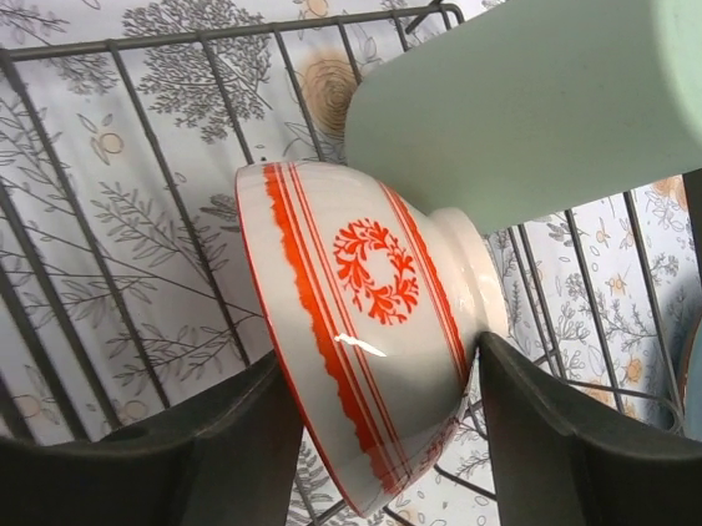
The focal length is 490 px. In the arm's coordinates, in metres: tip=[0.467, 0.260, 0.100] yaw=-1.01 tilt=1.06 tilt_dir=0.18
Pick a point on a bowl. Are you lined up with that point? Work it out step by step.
Bowl: pixel (380, 294)
Spot straight below the gripper: (394, 345)
Error right in the picture ≈ -0.021 m
Error up in the picture ≈ 0.013 m
Picture right, in the arm's axes = (cos(yaw), sin(yaw)) = (cos(-1.01), sin(-1.01)) = (0.532, -0.847)
Picture up, in the arm's axes = (-sin(yaw), cos(yaw)) = (0.847, 0.532)
Move = error right * picture right + error up * picture up = -0.021 * (0.532, -0.847) + 0.013 * (0.847, 0.532) = (0.000, 0.025) m
New position = tip + move = (0.467, 0.260) + (0.000, 0.025) = (0.467, 0.285) m
Length of the move = sqrt(0.000^2 + 0.025^2) = 0.025 m
Lined up (within 0.02 m)? 0.025 >= 0.02, so no
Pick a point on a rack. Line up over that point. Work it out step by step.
Rack: pixel (405, 20)
Spot straight below the gripper: (394, 345)
Error right in the picture ≈ 0.055 m
Error up in the picture ≈ 0.164 m
Picture right, in the arm's axes = (cos(yaw), sin(yaw)) = (cos(-1.01), sin(-1.01)) = (0.532, -0.847)
Picture up, in the arm's axes = (-sin(yaw), cos(yaw)) = (0.847, 0.532)
Move = error right * picture right + error up * picture up = 0.055 * (0.532, -0.847) + 0.164 * (0.847, 0.532) = (0.168, 0.041) m
New position = tip + move = (0.467, 0.260) + (0.168, 0.041) = (0.635, 0.301) m
Length of the move = sqrt(0.168^2 + 0.041^2) = 0.173 m
Already lined up (within 0.02 m)? 0.173 >= 0.02, so no
